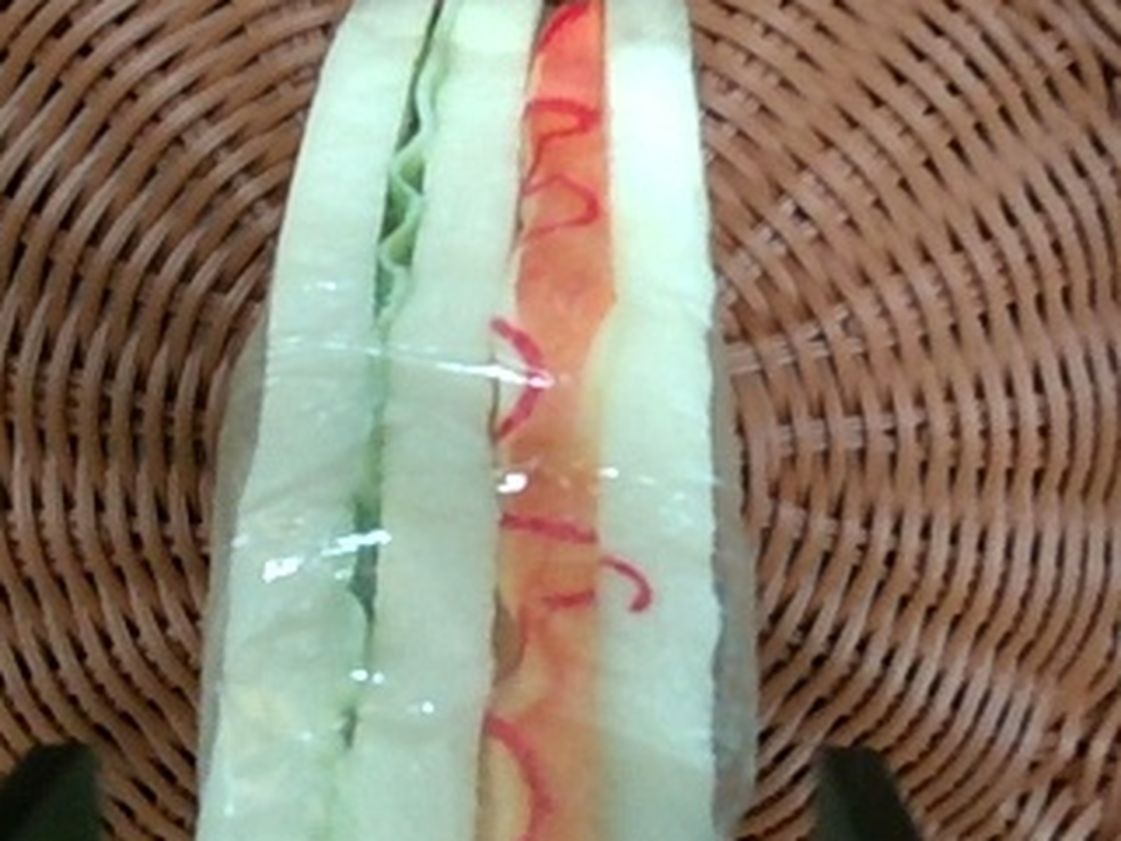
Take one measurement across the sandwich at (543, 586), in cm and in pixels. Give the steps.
Physical size ≈ 5.3 cm
Endpoints: (226, 553), (743, 607)
Apparent size = √((743 − 226)² + (607 − 553)²) = 520 px
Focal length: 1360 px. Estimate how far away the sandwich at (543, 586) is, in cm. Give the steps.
Distance = focal length × physical size ÷ apparent size = 1360 × 5.3 ÷ 520 = 13.9 cm
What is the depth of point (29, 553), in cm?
21.5
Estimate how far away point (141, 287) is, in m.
0.210
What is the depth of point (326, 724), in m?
0.125
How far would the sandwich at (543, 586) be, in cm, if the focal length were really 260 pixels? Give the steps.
Distance = focal length × physical size ÷ apparent size = 260 × 5.3 ÷ 520 = 2.6 cm
